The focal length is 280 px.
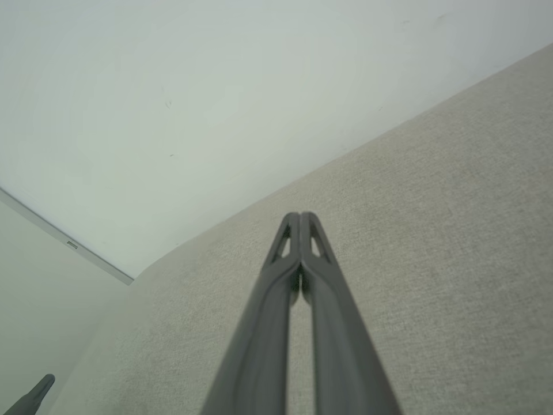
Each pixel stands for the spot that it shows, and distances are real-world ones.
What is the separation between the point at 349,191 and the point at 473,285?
0.20m

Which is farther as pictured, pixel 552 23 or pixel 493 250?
pixel 552 23

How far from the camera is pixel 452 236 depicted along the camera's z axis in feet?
0.72

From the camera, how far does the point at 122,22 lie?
0.57 metres

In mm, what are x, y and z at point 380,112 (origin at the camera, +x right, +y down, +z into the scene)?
(217, -199, 571)

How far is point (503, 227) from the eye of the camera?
197 mm

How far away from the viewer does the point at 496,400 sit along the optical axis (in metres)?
0.14

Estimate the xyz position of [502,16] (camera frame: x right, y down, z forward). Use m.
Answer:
(0.381, -0.324, 0.429)

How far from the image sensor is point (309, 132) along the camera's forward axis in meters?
0.63

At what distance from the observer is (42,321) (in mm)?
939

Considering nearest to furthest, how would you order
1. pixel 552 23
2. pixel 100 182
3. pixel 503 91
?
pixel 503 91, pixel 552 23, pixel 100 182

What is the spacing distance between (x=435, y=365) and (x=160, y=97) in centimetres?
70.4

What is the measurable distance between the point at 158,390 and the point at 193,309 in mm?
102

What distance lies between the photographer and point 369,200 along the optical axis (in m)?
0.32

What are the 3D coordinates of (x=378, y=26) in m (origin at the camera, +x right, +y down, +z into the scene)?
(0.183, -0.324, 0.483)

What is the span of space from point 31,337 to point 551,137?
4.258ft

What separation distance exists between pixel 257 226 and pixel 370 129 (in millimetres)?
334

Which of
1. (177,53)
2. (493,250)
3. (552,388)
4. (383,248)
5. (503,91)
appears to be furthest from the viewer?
(177,53)

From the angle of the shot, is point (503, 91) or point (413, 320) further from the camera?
point (503, 91)

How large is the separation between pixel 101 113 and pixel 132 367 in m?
0.60

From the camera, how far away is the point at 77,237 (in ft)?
3.50

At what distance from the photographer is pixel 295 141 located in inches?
25.71

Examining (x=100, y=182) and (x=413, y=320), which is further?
(x=100, y=182)
